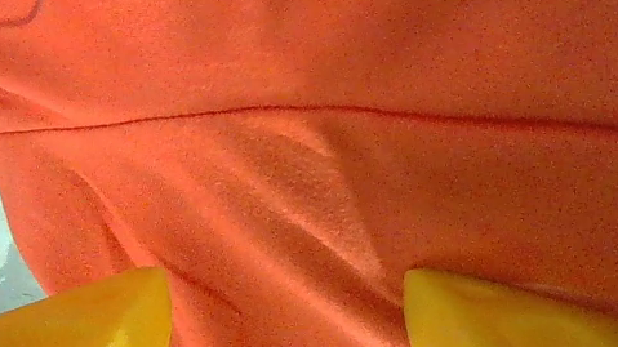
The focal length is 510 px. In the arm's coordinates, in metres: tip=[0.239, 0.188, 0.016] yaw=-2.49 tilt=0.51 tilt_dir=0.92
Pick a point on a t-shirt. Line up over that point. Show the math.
T-shirt: at (292, 48)
Spot straight below the gripper: (303, 269)
Offset right in the picture ≈ -0.008 m
Offset up in the picture ≈ 0.040 m
Picture right, in the arm's axes = (cos(yaw), sin(yaw)) = (cos(-2.49), sin(-2.49)) = (-0.795, -0.606)
Picture up, in the arm's axes = (-sin(yaw), cos(yaw)) = (0.606, -0.795)
Move = offset right × picture right + offset up × picture up = -0.008 × (-0.795, -0.606) + 0.040 × (0.606, -0.795) = (0.031, -0.027) m
Target = tip + move = (0.239, 0.188) + (0.031, -0.027) = (0.270, 0.161) m
Length of the move = √(0.031² + (-0.027)²) = 0.041 m
Lined up before the move (within 0.02 m)? 0.041 ≥ 0.02, so no
